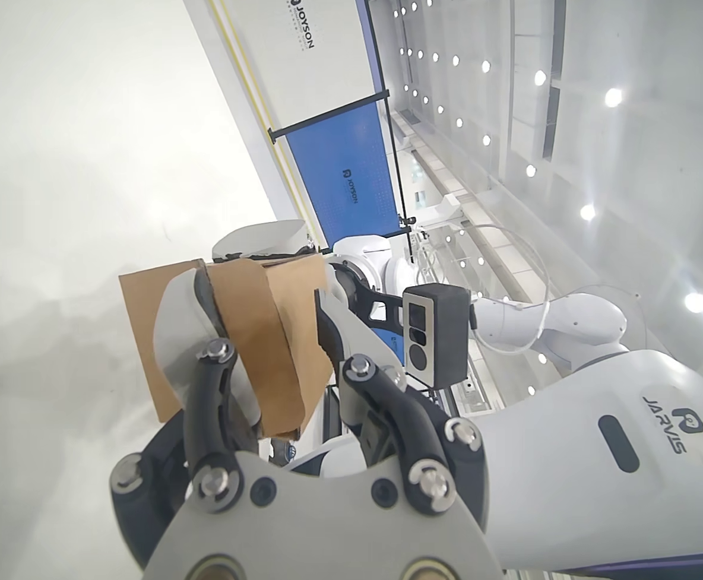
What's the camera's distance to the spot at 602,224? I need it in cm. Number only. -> 447.2
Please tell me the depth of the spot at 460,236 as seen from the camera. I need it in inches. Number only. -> 268.2
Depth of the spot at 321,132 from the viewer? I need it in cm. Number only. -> 269.9
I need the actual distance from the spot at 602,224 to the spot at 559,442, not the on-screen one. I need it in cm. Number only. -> 556.4
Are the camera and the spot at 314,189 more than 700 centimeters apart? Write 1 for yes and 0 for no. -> 0
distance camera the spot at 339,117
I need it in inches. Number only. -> 102.6
